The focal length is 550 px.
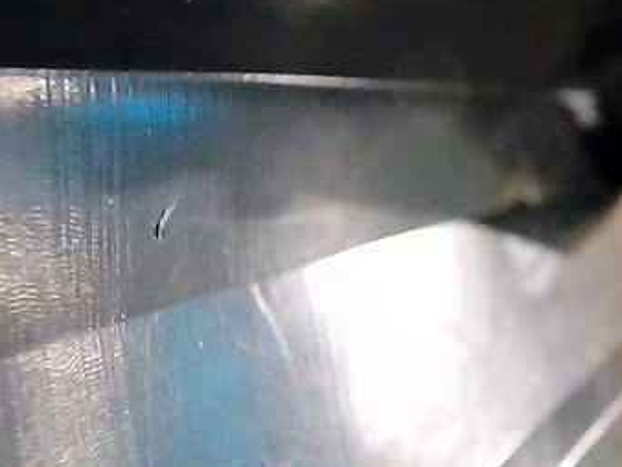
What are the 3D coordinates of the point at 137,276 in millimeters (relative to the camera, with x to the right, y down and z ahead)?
(-17, 4, 60)

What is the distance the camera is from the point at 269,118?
7.0cm

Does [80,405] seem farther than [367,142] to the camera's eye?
No

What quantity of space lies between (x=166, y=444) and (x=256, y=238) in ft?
0.076

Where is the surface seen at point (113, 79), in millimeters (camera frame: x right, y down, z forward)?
(-19, -15, 61)

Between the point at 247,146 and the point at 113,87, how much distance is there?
14mm

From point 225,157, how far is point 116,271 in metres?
0.017

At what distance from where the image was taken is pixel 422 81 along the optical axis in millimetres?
102

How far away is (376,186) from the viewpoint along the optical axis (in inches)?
3.01

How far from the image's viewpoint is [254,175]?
2.64 inches

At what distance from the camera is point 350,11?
0.067 meters

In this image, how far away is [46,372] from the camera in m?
0.056

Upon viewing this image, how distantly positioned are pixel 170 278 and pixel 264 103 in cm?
2.3

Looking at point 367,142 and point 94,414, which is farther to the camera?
point 367,142

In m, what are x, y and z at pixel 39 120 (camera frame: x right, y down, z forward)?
(-0.024, -0.010, 0.058)

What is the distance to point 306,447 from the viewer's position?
0.067 meters

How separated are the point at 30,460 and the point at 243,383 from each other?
0.78 inches

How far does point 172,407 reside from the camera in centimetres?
6.0

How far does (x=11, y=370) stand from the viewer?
0.055 metres

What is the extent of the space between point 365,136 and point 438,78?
0.114 ft
